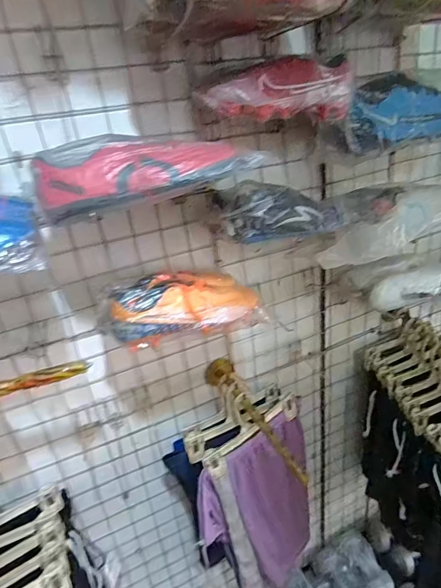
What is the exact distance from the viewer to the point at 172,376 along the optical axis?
0.81m

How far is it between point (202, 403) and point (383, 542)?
0.90 meters

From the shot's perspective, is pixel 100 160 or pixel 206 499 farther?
pixel 206 499

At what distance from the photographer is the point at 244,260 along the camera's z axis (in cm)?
78.2

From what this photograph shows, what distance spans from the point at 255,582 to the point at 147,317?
75.4 centimetres

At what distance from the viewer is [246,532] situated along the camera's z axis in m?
0.86

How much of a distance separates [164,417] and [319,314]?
43.2cm

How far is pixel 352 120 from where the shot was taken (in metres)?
0.60

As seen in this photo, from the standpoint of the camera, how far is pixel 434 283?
0.80m

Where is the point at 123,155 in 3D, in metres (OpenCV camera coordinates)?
(-0.122, -0.174, 0.479)

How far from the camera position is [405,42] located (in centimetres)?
73.8

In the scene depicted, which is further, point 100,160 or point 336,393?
point 336,393

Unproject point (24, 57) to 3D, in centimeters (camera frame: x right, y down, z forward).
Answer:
(-26.9, -32.4, 52.2)

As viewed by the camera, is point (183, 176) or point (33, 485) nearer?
point (183, 176)

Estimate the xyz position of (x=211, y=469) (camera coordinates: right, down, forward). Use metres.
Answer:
(-0.019, 0.358, 0.778)

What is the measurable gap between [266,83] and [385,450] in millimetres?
869

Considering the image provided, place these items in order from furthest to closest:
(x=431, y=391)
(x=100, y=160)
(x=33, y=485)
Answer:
(x=431, y=391) → (x=33, y=485) → (x=100, y=160)

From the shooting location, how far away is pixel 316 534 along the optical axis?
1240mm

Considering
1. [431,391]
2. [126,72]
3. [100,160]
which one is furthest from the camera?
[431,391]

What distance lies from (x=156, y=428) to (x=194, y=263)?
0.38m

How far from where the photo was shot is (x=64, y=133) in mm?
576

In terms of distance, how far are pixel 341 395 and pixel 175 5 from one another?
951 mm

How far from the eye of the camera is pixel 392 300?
2.550 ft
